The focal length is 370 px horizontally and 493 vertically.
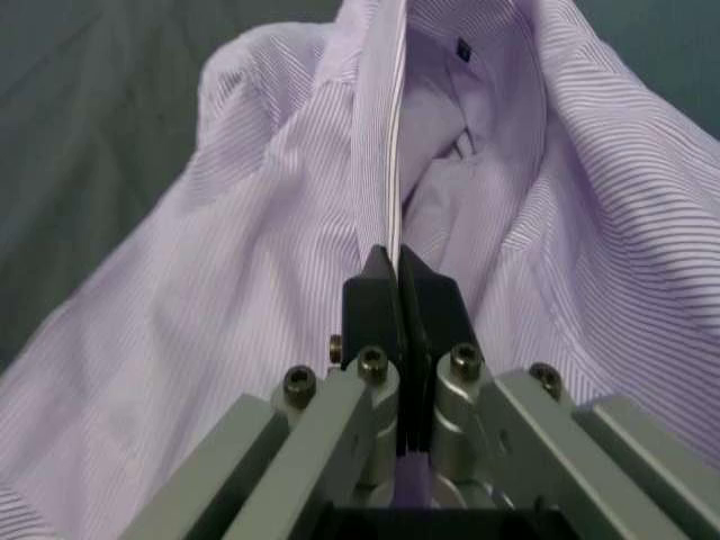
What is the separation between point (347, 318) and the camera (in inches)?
4.09

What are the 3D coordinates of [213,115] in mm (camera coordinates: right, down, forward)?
(-71, -58, 180)

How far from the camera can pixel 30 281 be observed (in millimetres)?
183

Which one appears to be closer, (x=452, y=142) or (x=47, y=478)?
(x=47, y=478)

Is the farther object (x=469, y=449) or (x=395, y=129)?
(x=395, y=129)

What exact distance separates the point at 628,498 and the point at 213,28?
34.7cm

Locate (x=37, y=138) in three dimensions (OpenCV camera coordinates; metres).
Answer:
(-0.194, -0.061, 0.220)

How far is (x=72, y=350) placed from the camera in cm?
16.4

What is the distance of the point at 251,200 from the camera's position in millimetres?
154

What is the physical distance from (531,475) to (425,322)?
4.0 cm

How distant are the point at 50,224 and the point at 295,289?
155mm

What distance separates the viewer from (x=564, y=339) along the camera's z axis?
0.16m

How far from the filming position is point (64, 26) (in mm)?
268

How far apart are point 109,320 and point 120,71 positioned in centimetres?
16.4

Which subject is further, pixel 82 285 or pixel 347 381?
pixel 82 285

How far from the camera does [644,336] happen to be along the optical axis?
13.8 centimetres

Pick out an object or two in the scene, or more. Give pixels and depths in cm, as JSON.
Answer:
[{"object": "shirt", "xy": [249, 259], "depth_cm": 14.9}]

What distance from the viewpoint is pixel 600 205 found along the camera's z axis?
0.492ft
